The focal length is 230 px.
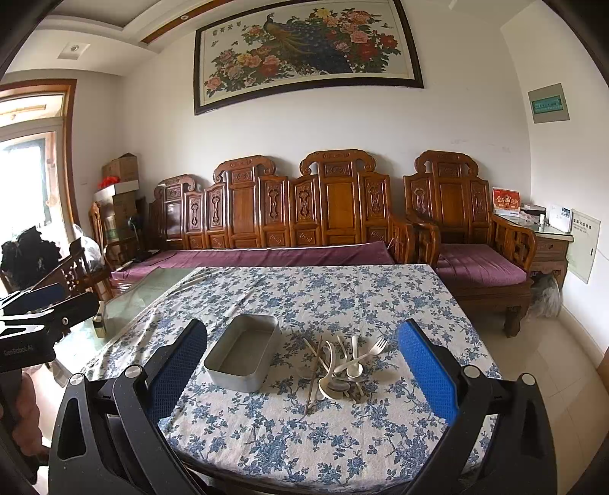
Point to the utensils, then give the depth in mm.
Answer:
(339, 368), 436 mm

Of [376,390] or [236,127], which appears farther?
[236,127]

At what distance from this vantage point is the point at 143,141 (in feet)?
5.675

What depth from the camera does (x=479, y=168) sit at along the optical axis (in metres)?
1.303

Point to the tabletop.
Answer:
[343, 293]

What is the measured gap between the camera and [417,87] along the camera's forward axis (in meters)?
1.209

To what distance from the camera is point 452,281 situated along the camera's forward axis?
0.936 metres

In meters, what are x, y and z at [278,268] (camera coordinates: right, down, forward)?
(-0.106, 0.049, 0.999)

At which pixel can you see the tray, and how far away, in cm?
[244,352], 52.8 cm

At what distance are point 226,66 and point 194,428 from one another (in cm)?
219.8

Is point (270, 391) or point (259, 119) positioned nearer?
point (270, 391)

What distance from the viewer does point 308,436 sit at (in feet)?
1.016

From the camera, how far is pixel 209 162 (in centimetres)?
171.3

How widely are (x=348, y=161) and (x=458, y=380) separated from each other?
5.268 ft

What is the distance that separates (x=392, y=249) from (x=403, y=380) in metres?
1.053

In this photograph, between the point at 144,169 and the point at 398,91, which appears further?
the point at 144,169

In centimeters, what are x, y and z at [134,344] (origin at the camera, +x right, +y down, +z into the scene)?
(-50.7, 26.2, 53.4)

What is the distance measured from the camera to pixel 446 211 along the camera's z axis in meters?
1.391

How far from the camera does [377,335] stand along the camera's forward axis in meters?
0.545

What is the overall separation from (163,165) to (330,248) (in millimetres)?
1699
